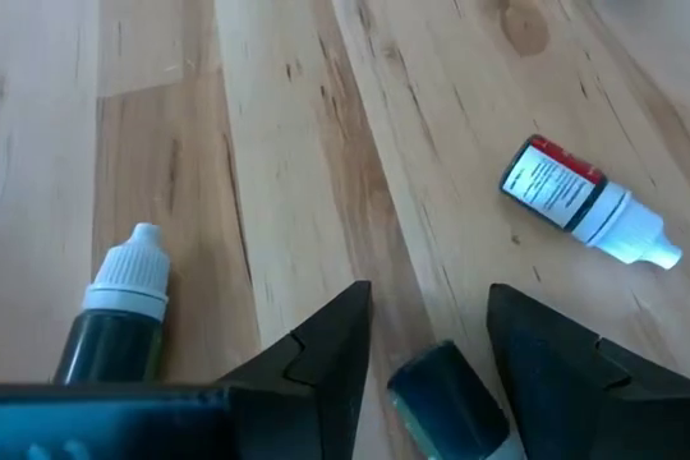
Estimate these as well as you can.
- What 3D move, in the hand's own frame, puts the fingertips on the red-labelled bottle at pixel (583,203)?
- 33 mm right, then 29 mm up, then 2 mm back
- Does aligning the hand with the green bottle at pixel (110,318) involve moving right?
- No
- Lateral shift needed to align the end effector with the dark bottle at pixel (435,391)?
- 3 mm left
